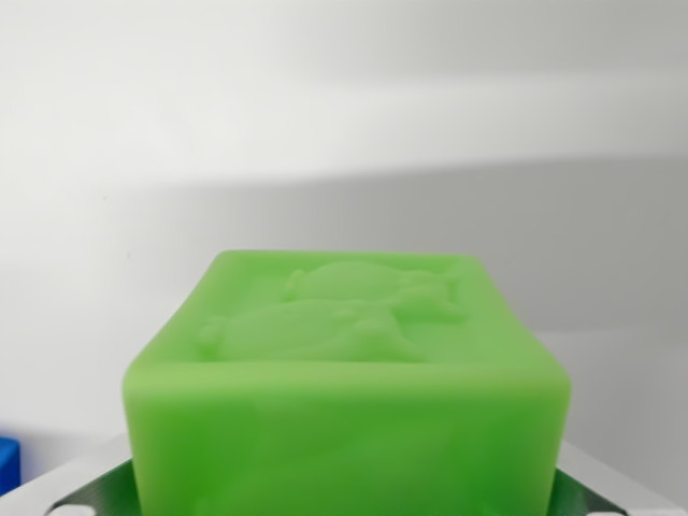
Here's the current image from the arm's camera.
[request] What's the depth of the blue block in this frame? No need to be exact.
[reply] 8in from the camera.
